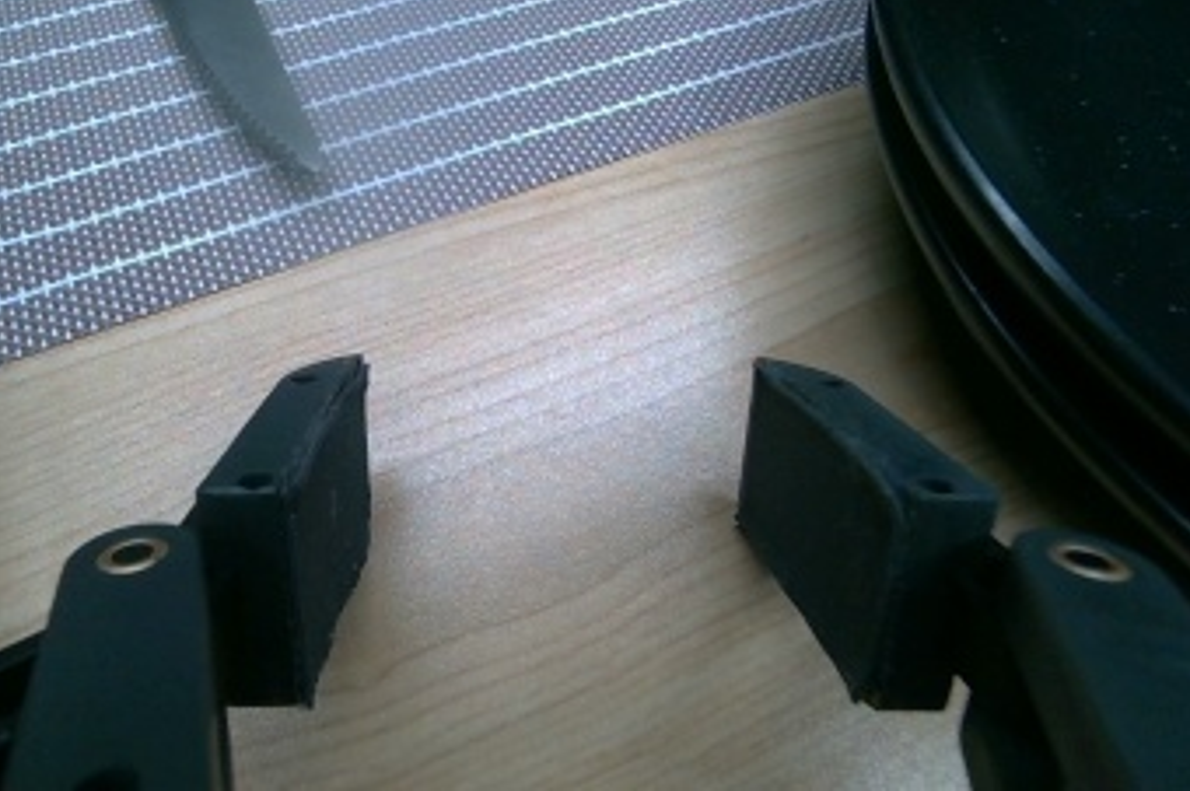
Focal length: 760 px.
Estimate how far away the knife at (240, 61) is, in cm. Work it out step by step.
Physical size ≈ 1.7 cm
Endpoints: (201, 81), (273, 45)
Size in pixels = √((273 - 201)² + (81 - 45)²) = 80 px
Distance = focal length · physical size / size in pixels = 760 · 1.7 / 80 = 16.1 cm
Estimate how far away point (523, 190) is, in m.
0.139
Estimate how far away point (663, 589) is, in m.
0.103
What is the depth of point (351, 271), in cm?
13.0
